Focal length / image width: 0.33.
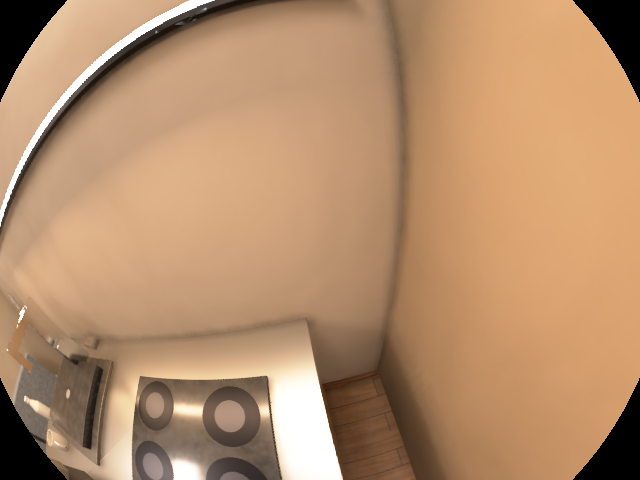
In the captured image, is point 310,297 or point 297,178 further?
point 310,297

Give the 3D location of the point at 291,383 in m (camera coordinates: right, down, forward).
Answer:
(-0.072, 0.365, 0.444)

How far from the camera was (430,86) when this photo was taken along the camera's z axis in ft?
0.704

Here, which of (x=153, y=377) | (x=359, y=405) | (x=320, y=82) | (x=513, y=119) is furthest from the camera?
(x=359, y=405)

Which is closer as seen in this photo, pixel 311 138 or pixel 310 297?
pixel 311 138

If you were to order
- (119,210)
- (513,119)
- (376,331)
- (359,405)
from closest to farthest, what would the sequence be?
(513,119) → (119,210) → (376,331) → (359,405)

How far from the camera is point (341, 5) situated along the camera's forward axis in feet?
0.593

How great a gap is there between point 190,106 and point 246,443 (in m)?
0.683

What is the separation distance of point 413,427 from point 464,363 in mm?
623

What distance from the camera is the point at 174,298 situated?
46.5 cm

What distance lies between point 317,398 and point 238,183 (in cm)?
50.4

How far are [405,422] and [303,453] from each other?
2.227ft

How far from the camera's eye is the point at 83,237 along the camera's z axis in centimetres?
29.2

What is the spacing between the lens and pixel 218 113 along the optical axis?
0.261m

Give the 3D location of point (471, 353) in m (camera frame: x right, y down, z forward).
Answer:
(0.259, 0.194, 0.256)

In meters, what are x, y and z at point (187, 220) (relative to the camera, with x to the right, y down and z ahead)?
(-0.260, -0.038, 0.354)

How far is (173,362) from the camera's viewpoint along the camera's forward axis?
0.496m

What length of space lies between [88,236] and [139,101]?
37.3 cm

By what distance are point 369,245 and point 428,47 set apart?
0.417 meters

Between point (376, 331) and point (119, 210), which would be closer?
point (119, 210)

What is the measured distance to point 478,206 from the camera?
0.213m

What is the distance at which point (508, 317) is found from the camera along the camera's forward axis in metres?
0.177

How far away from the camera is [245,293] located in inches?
19.60
